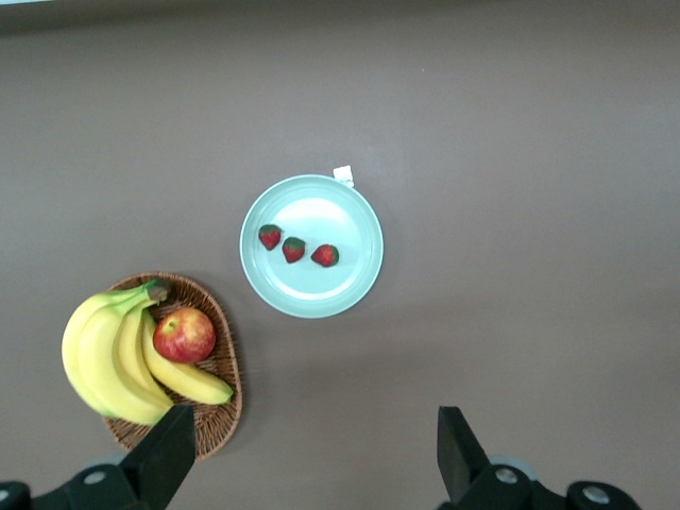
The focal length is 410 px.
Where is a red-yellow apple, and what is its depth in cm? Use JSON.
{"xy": [185, 334], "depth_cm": 53.2}
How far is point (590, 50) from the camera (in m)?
0.573
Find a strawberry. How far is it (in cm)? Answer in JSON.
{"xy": [326, 255], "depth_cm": 56.4}
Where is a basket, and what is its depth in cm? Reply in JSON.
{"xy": [216, 422], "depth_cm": 59.3}
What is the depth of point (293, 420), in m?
0.610
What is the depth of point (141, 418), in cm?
51.8
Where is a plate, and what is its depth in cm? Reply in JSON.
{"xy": [317, 209], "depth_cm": 58.5}
